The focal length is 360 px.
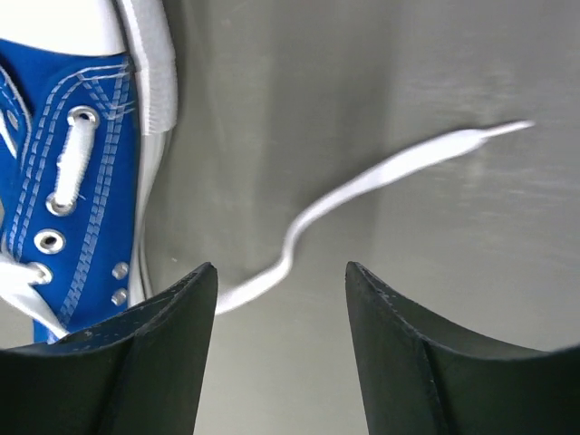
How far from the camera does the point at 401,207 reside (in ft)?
0.55

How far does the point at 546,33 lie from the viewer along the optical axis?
128mm

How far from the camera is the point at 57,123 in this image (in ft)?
0.41

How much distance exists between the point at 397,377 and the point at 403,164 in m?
0.10

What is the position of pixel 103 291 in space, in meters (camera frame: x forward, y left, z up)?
(0.164, 0.087, -0.033)

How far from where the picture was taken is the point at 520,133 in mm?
144

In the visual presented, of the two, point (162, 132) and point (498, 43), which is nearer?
point (498, 43)

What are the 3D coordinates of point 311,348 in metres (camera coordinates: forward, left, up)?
(0.221, -0.013, -0.080)

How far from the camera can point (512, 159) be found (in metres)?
0.15

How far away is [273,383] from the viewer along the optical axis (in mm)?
242

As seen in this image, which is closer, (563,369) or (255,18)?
(563,369)

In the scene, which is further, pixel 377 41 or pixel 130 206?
pixel 130 206

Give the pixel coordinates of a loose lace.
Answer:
(362, 181)

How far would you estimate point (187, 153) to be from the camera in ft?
0.58

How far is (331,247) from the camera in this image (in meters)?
0.19

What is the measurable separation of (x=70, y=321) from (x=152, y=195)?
0.240 feet

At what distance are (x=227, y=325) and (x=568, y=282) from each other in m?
0.19
